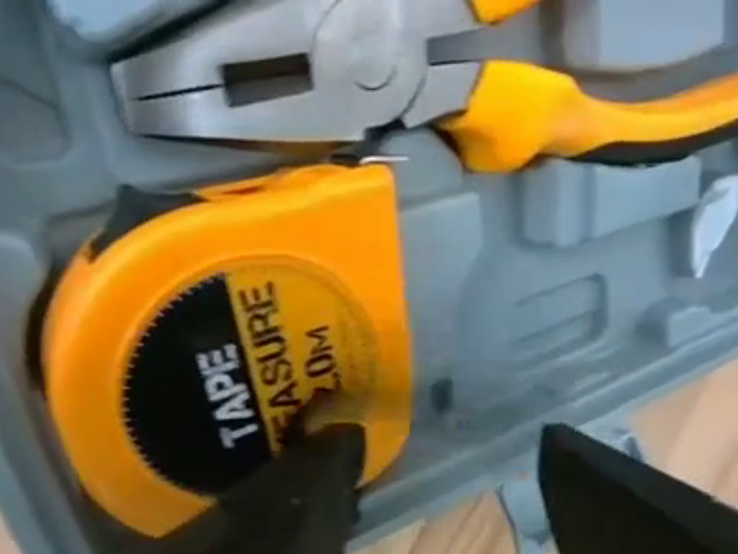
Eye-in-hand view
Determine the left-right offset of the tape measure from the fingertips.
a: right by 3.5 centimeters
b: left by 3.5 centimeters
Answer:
b
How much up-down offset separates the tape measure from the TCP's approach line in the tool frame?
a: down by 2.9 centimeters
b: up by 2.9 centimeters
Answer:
b
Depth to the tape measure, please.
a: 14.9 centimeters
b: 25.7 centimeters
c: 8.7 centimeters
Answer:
c
